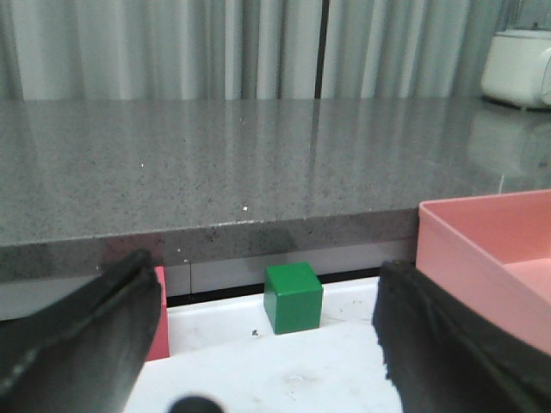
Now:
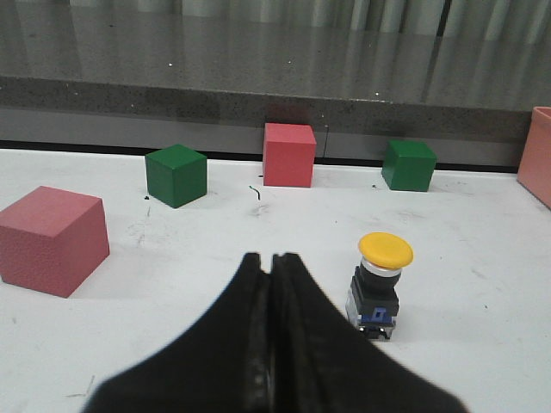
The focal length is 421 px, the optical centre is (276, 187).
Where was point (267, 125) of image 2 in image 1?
hidden
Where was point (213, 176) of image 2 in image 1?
hidden
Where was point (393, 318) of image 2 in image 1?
out of view
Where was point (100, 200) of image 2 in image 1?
out of view
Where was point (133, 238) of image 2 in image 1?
out of view
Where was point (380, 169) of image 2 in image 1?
[262, 299]
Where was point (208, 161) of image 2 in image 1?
hidden
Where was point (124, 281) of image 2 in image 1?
out of view
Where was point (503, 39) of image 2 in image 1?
[378, 95]
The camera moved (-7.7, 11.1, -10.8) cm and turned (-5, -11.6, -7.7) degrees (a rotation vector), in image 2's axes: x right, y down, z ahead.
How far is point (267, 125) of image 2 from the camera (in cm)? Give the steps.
Match in image 1: hidden, so can't triangulate
Depth ≈ 53.4 cm
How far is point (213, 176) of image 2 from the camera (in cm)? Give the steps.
Match in image 1: hidden, so can't triangulate
Depth ≈ 53.0 cm
